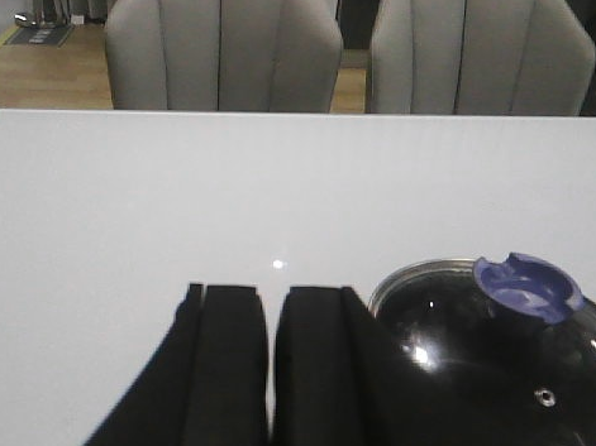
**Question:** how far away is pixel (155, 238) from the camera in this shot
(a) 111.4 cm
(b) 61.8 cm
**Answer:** b

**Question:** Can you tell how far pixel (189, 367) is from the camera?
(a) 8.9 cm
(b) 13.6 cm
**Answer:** a

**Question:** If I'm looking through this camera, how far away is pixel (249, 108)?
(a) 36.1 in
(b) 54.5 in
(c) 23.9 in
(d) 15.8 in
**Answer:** b

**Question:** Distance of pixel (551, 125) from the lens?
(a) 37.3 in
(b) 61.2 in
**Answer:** a

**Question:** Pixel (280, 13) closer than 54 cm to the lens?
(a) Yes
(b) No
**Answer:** b

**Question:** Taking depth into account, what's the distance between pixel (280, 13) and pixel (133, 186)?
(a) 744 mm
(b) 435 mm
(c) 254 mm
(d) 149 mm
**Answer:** a

